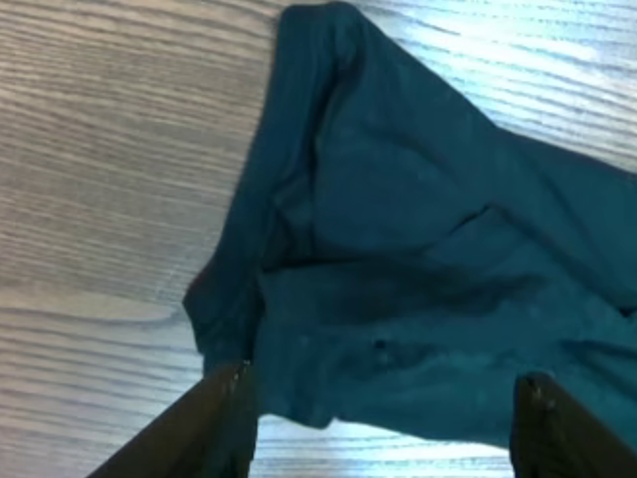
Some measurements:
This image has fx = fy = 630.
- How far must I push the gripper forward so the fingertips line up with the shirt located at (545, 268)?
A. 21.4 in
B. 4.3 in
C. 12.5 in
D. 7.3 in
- D
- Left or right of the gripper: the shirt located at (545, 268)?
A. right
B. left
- A
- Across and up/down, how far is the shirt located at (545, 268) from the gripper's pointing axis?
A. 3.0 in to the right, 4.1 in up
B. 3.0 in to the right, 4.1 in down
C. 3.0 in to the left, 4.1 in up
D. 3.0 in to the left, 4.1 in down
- B
